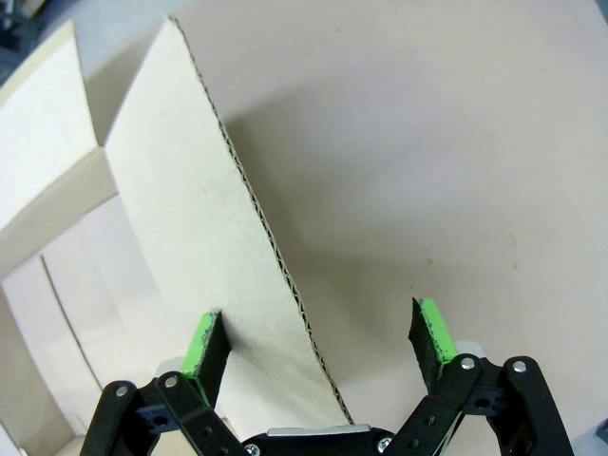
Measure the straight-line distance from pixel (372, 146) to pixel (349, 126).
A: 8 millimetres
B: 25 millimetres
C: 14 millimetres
B
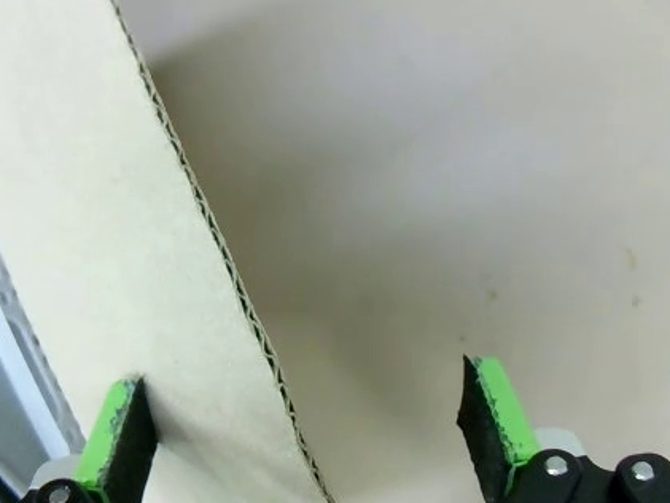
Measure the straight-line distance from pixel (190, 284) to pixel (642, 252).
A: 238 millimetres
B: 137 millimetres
A
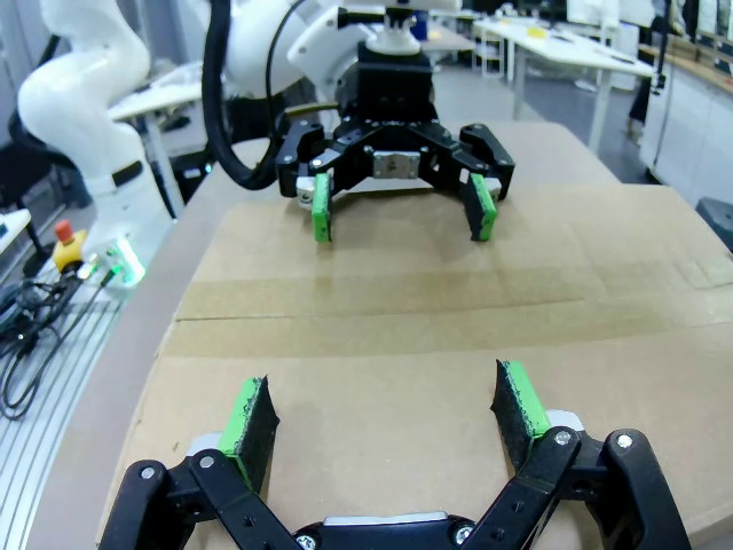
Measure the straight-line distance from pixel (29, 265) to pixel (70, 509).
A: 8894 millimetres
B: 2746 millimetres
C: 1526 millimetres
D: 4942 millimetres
B
